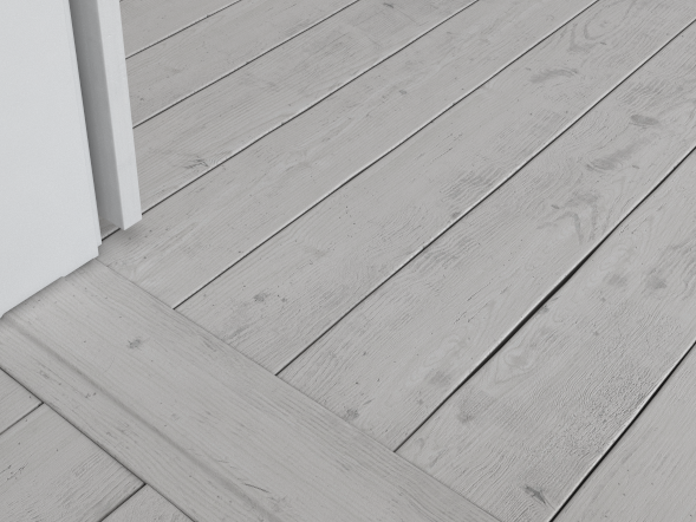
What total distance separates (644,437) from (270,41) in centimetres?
99

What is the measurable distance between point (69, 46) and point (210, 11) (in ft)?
2.59

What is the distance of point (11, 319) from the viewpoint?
1286 millimetres

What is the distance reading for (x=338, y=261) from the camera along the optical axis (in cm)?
140

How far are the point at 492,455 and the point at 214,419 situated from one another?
12.1 inches

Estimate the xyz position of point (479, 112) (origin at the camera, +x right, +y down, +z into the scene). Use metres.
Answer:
(0.21, -0.24, 1.70)

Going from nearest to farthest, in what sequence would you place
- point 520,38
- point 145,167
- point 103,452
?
point 103,452
point 145,167
point 520,38

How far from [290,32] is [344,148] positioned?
1.26 ft

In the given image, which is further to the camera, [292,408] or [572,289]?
[572,289]

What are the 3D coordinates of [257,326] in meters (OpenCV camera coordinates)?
(-0.11, 0.08, 1.31)

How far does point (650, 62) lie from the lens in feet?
6.03

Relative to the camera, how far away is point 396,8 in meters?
1.96

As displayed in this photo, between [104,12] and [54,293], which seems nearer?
[104,12]

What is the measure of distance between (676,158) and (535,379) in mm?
537

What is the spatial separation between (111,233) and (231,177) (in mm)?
205

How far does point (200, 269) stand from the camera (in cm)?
138

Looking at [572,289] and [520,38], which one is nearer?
[572,289]

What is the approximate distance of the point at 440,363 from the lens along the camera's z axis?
1.27 metres

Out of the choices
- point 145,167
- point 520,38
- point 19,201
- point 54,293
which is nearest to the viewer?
point 19,201

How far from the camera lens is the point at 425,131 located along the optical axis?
165 centimetres

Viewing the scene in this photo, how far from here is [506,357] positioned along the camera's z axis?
129cm

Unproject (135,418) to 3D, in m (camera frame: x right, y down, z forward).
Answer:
(-0.24, 0.18, 1.18)

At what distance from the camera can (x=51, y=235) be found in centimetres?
130
